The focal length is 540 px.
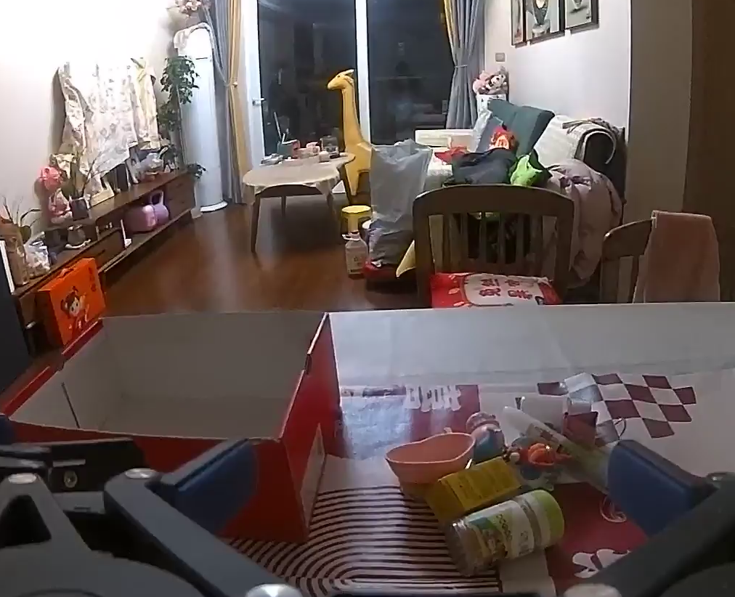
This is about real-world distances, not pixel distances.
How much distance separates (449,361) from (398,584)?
344 mm

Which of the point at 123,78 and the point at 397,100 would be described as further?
the point at 397,100

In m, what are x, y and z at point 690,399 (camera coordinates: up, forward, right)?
(-0.111, 0.517, 0.355)

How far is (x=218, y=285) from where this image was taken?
3.121 meters

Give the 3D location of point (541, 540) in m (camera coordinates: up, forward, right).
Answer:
(-0.172, 0.342, 0.120)

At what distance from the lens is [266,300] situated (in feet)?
9.405

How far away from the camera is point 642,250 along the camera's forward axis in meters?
1.092

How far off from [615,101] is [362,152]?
8.993 ft

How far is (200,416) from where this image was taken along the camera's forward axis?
56.8 centimetres

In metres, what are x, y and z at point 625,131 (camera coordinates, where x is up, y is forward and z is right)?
(0.729, 2.045, 1.079)

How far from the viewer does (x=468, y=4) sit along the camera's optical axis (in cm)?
434.8

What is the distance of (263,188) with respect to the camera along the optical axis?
3.469m

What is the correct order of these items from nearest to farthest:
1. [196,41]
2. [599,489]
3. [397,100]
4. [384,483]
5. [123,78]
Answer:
1. [599,489]
2. [384,483]
3. [123,78]
4. [196,41]
5. [397,100]

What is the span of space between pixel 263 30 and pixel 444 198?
13.612 feet

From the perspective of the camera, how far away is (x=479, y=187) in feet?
4.808

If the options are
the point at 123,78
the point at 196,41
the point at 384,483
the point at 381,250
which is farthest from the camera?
the point at 196,41

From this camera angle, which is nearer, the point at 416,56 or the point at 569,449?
the point at 569,449

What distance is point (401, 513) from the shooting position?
0.420 meters

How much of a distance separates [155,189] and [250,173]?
0.756 m

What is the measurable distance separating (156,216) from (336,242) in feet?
4.657

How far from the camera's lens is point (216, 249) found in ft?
12.422

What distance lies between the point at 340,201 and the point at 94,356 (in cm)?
365.7

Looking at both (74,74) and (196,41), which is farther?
(196,41)
